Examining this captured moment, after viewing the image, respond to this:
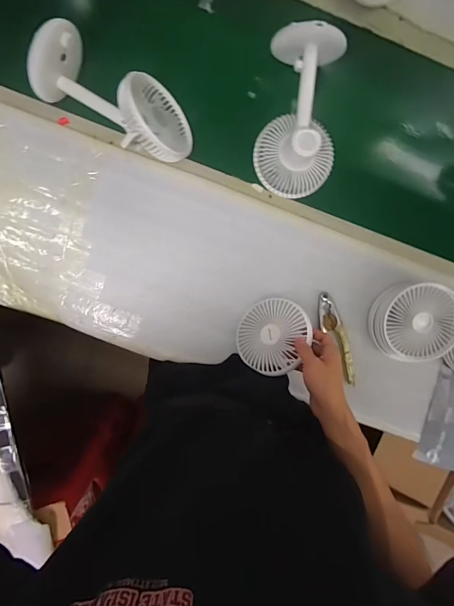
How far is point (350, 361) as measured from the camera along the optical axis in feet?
2.132

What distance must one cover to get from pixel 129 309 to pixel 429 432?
61.8 centimetres

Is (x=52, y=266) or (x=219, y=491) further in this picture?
(x=52, y=266)

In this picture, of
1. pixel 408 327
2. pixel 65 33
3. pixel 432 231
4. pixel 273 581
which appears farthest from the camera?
pixel 432 231

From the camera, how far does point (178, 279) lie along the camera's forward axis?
2.177 ft

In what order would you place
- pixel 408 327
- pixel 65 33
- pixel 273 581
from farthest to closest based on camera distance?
pixel 408 327, pixel 65 33, pixel 273 581

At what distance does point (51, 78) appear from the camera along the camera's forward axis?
0.530 metres

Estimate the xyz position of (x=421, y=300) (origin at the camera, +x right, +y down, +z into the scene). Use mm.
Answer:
(326, -4, 591)

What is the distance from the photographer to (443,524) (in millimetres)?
1153

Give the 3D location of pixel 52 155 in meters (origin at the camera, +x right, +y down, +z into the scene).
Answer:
(-0.290, -0.245, 0.587)

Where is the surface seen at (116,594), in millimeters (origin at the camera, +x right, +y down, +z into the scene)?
(-69, 183, 222)

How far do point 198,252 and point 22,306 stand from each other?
0.323 metres

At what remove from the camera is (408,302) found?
0.591m

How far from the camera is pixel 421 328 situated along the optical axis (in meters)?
0.600

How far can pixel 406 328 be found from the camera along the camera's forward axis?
60.0 centimetres

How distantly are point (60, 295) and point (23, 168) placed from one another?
218mm

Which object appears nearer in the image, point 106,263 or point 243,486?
point 243,486

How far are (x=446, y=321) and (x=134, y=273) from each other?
547mm

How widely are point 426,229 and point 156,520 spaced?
0.673 meters

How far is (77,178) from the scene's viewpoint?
591 mm

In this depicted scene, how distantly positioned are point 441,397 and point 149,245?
623 millimetres

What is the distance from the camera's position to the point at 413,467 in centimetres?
110.2
